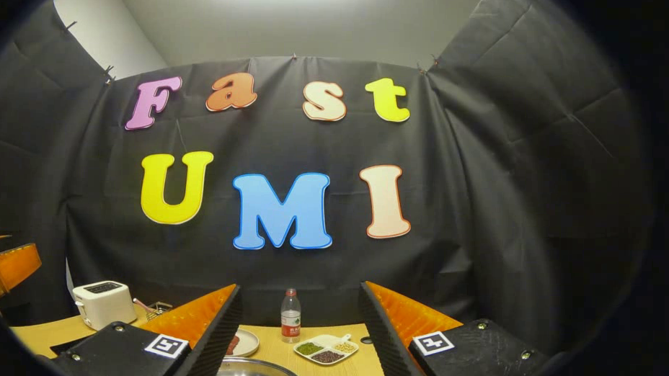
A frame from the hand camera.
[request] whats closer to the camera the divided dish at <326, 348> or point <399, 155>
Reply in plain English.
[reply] The closer one is the divided dish at <326, 348>.
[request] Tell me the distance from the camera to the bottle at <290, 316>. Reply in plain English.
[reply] I'd estimate 58.4 cm.
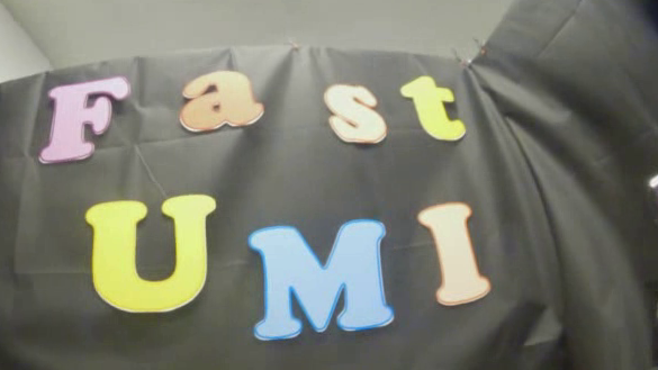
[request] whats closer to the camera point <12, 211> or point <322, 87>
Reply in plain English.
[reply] The closer one is point <12, 211>.
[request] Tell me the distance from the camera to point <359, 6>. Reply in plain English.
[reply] I'd estimate 281.0 cm.
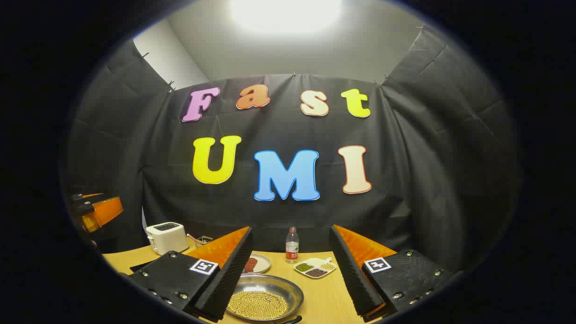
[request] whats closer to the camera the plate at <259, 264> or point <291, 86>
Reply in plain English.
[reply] The closer one is the plate at <259, 264>.
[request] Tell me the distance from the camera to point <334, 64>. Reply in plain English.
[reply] I'd estimate 198.5 cm.
